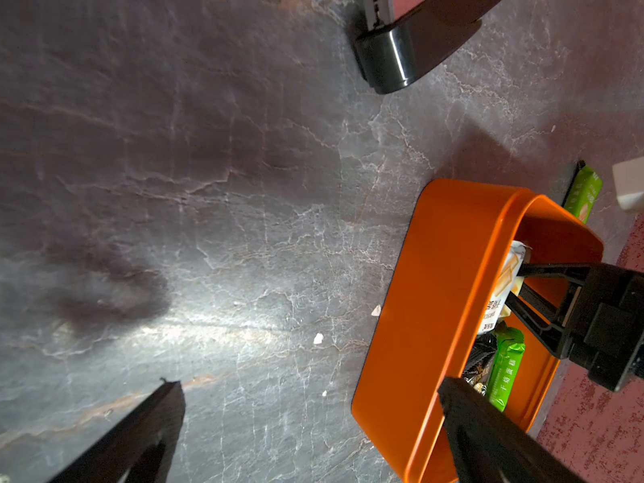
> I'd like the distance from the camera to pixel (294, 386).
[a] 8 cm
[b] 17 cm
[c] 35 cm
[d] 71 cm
b
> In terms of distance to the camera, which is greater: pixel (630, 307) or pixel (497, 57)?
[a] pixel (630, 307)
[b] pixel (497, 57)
b
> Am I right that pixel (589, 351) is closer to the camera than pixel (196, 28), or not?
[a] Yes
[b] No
b
